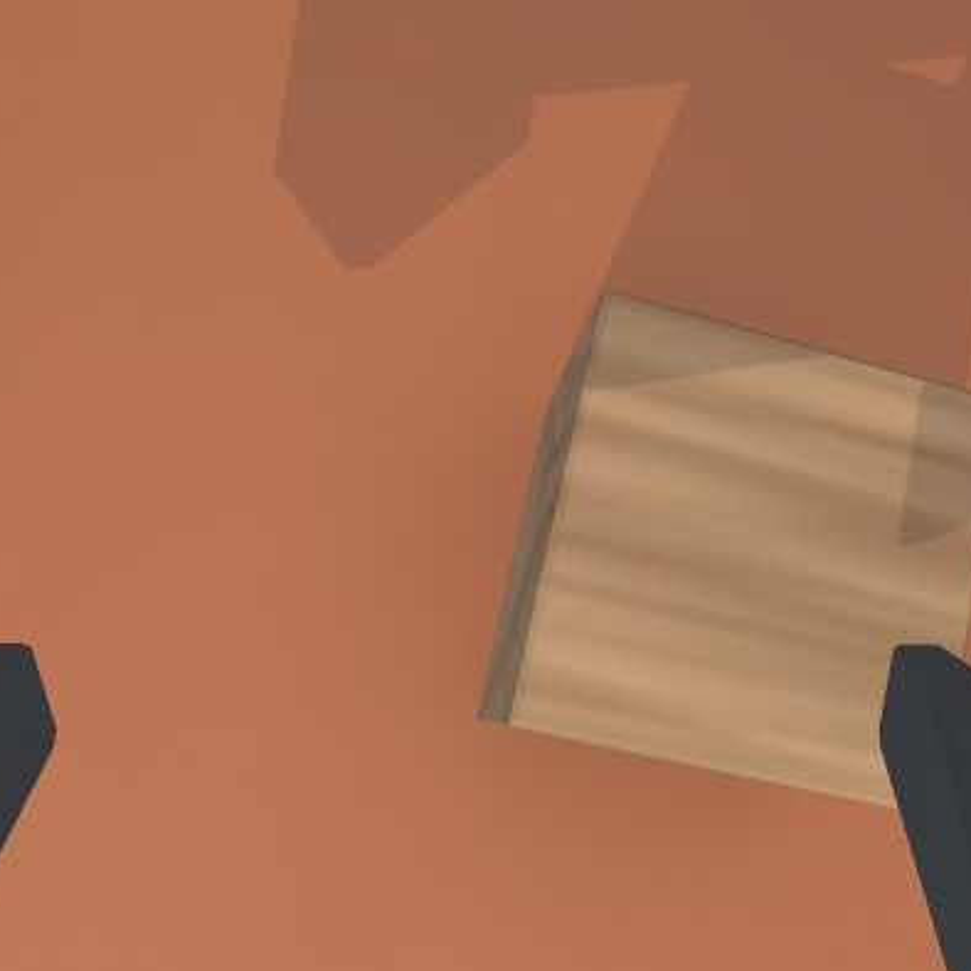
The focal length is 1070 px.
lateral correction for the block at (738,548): right
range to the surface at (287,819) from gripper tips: 7.0 cm
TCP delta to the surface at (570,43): 1.0 cm to the right, 4.8 cm up and 11.8 cm forward
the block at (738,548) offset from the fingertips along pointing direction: 2.4 cm
